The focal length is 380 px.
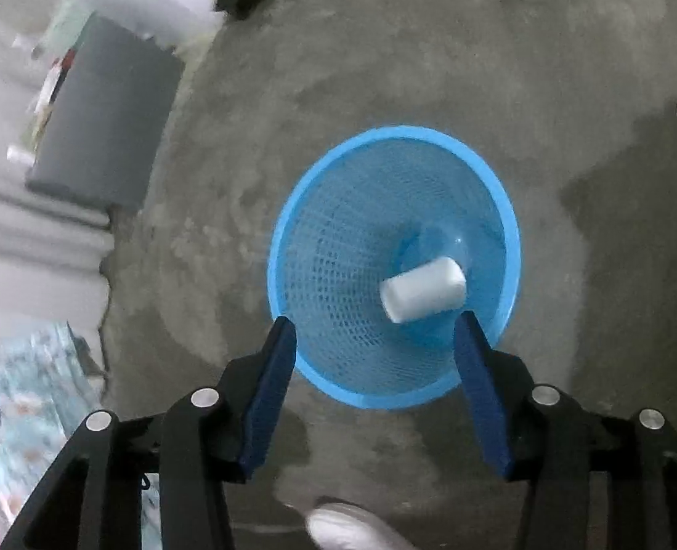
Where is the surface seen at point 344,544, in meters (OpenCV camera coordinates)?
(-0.002, 0.415, 0.477)

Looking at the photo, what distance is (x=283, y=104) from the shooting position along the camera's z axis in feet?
2.475

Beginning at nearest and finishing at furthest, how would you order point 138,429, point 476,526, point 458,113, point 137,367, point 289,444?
point 138,429 < point 476,526 < point 458,113 < point 289,444 < point 137,367

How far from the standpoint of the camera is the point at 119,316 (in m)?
1.103

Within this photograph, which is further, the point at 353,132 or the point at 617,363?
the point at 353,132

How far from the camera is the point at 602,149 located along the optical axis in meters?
0.390

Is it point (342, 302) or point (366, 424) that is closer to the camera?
point (342, 302)

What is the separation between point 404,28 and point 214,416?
73.2cm

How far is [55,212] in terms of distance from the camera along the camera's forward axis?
1056mm

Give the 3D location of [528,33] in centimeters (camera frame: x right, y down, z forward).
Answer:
(29.7, -37.8, 45.9)

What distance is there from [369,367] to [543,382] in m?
0.234

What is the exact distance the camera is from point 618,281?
1.213ft

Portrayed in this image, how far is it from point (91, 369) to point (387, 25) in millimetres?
1390

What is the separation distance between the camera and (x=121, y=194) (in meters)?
1.037

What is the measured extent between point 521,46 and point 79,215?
1.412 meters

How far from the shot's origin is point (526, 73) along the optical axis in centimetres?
45.8

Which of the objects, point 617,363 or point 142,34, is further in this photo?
point 142,34

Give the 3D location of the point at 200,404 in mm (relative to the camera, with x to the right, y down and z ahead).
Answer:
(-31, 30, 78)

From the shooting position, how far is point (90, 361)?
3.741 feet

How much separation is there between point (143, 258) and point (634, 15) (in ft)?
4.268

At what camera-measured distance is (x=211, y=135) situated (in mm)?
911

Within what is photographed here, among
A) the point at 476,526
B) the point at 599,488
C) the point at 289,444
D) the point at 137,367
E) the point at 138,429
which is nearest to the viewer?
the point at 138,429

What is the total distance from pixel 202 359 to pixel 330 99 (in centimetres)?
60.5
